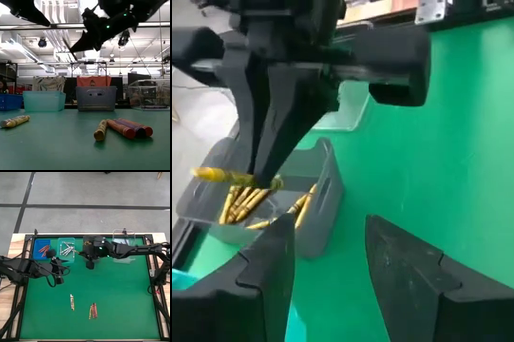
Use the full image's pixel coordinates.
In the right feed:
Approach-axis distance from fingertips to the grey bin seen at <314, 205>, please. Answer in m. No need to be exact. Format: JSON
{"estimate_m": 0.21}
